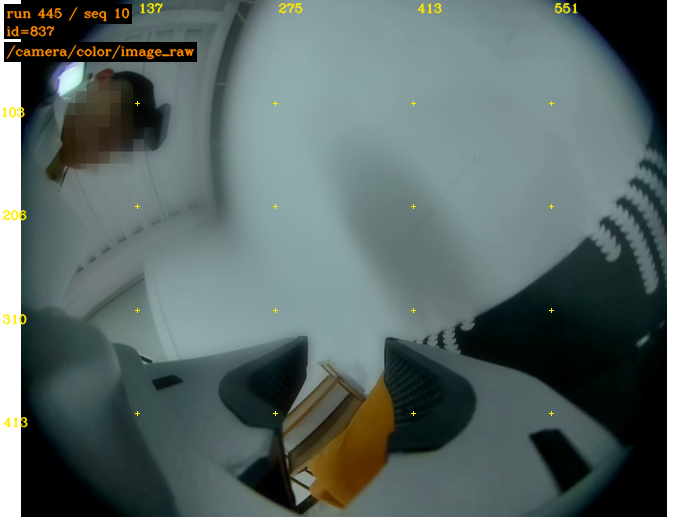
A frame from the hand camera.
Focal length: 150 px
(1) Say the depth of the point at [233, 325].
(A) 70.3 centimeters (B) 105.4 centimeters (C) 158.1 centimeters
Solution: B
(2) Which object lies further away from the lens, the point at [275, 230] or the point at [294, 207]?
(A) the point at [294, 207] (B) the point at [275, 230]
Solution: B
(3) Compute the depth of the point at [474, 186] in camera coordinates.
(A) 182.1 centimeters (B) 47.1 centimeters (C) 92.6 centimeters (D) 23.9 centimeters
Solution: D
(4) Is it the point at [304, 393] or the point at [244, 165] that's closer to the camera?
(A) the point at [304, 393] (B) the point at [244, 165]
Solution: B
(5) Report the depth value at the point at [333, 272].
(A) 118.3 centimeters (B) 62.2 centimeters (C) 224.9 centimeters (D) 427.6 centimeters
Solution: B
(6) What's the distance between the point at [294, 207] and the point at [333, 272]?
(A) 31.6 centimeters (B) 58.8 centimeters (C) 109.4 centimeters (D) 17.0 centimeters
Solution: A
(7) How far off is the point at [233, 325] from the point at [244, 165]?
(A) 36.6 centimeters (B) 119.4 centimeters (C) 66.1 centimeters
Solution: B
